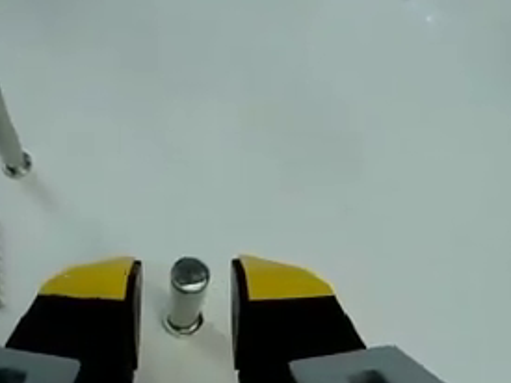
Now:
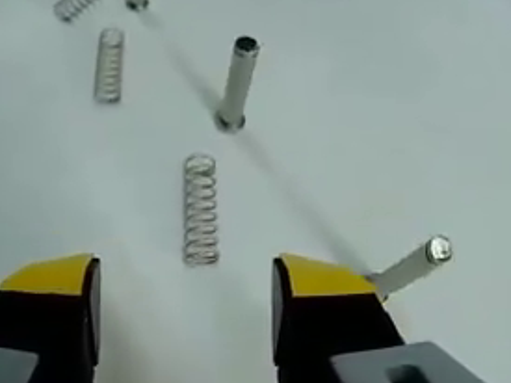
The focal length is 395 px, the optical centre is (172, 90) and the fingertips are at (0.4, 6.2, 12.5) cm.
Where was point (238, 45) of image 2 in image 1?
out of view
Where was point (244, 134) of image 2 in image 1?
[31, 175]
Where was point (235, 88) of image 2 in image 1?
out of view
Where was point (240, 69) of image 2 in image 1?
out of view
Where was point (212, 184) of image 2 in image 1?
out of view
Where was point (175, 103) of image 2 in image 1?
out of view
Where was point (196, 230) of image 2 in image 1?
out of view
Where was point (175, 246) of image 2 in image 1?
out of view
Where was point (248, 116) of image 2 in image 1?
[34, 157]
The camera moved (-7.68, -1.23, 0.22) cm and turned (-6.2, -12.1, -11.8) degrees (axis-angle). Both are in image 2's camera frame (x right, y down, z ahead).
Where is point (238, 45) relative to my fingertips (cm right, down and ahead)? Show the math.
Same point in image 1: out of view, so can't triangulate
Estimated depth: about 17.4 cm
Right of the camera = (x - centre x) * depth / focal length = (238 - 172) * 17.4 / 395 = 2.9 cm
Down from the camera = (y - centre y) * depth / focal length = (45 - 90) * 17.4 / 395 = -2.0 cm
From the fingertips = (right, down, depth) - fingertips = (2.9, -2.0, 17.4) - (0.4, 6.2, 12.5) = (2.5, -8.2, 4.9) cm
Would the fingertips close on that exact spot? no
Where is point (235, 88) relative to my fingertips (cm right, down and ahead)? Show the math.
Same point in image 1: out of view, so can't triangulate
Estimated depth: about 19.0 cm
Right of the camera = (x - centre x) * depth / focal length = (235 - 172) * 19.0 / 395 = 3.0 cm
Down from the camera = (y - centre y) * depth / focal length = (88 - 90) * 19.0 / 395 = -0.1 cm
From the fingertips = (right, down, depth) - fingertips = (3.0, -0.1, 19.0) - (0.4, 6.2, 12.5) = (2.6, -6.3, 6.5) cm
Would the fingertips close on that exact spot? no
